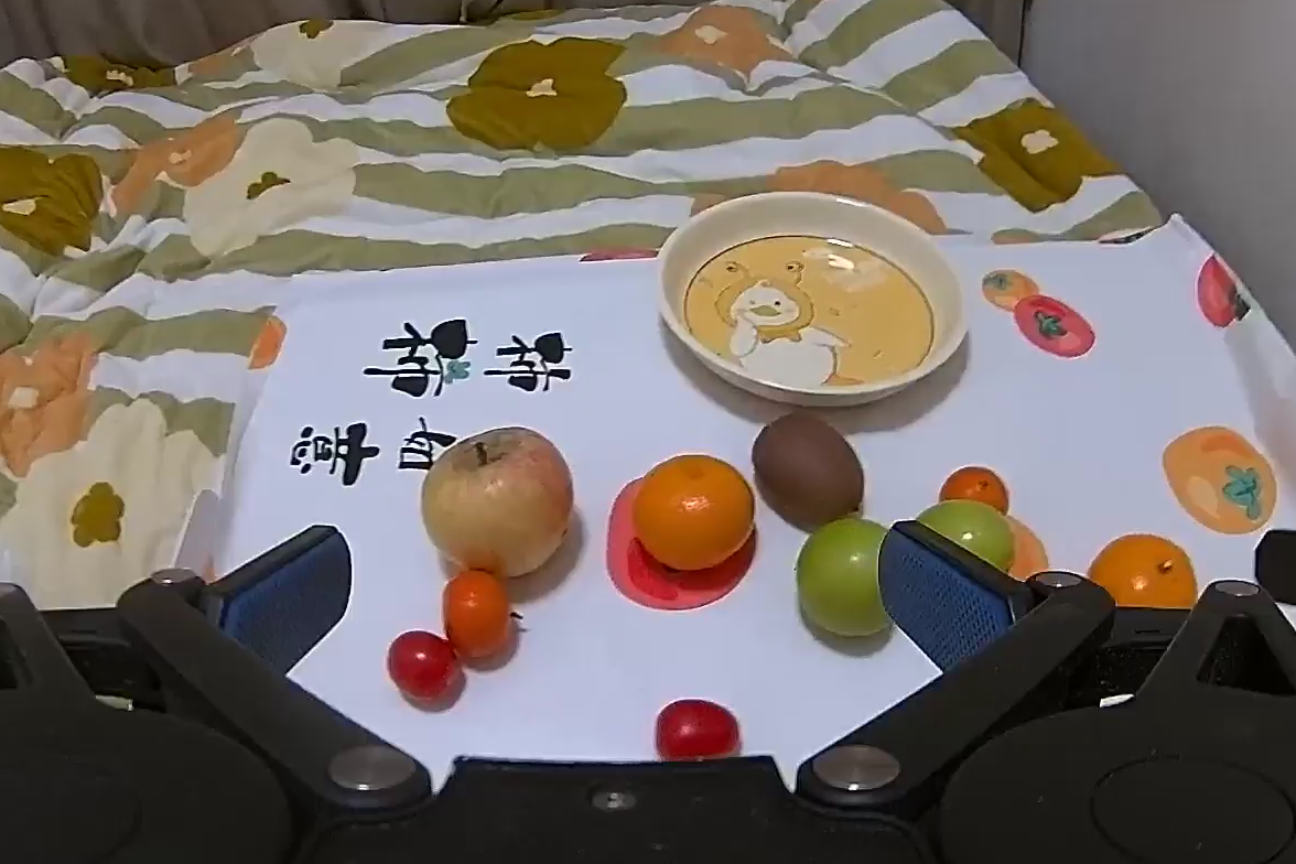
Given the orange at 694,503 and the cherry tomato at 694,726, return the one farther from the camera.
Answer: The orange.
Looking at the picture, what's the actual width of the orange at 694,503?
Answer: 57mm.
